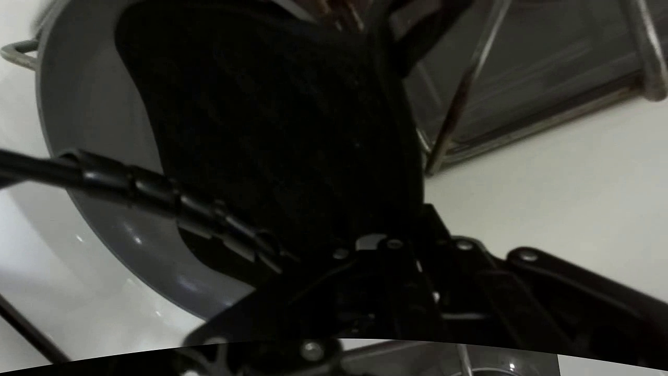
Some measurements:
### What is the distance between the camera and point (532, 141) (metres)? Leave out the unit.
0.217

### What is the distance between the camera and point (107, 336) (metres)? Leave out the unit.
0.344

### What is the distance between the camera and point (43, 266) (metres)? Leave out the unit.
0.311

